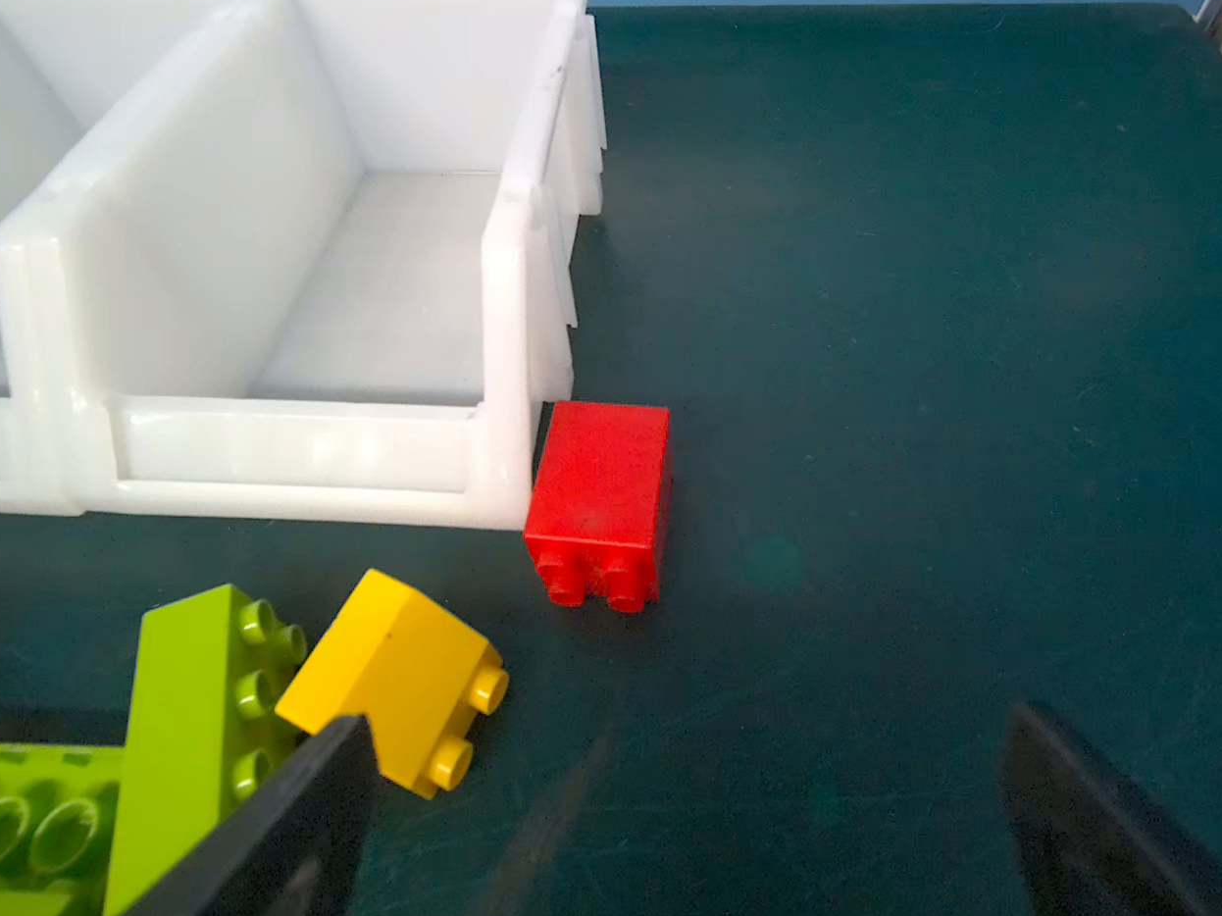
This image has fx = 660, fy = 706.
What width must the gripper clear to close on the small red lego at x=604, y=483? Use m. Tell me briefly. Around 0.034 m across.
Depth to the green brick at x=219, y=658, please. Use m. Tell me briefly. That's 0.147 m.
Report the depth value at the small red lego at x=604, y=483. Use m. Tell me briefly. Estimated at 0.166 m.
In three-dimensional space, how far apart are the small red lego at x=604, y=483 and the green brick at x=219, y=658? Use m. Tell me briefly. Roughly 0.093 m in a straight line.
